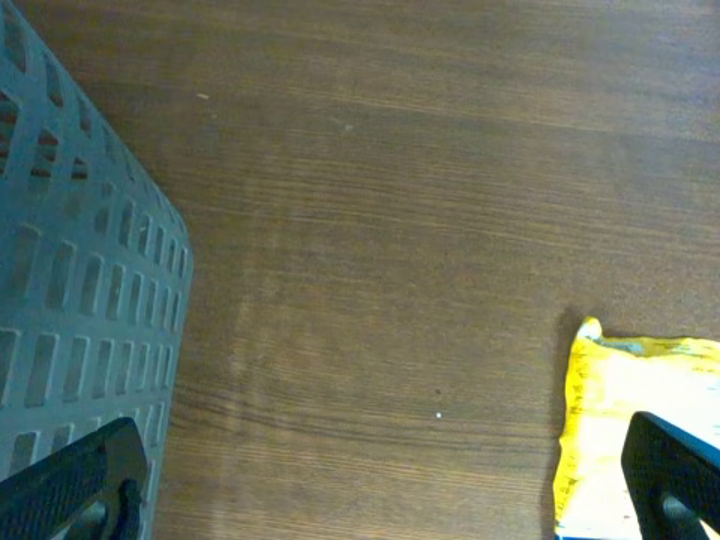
How far away from the fingertips is the yellow packet? Answer: From the fingertips, the distance to the yellow packet comes to 30.8 centimetres.
Is the grey crate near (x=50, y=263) less than 40 centimetres from where the fingers end? Reply YES or NO. Answer: YES
